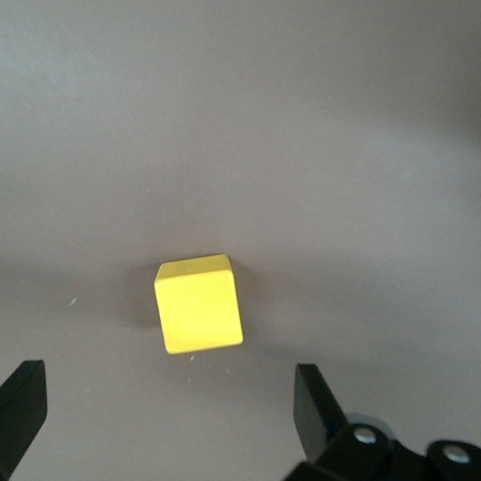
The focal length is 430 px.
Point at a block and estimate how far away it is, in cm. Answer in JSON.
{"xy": [195, 289], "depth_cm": 26.5}
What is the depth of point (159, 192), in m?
0.30
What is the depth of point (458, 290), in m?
0.31
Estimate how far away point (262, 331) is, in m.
0.32
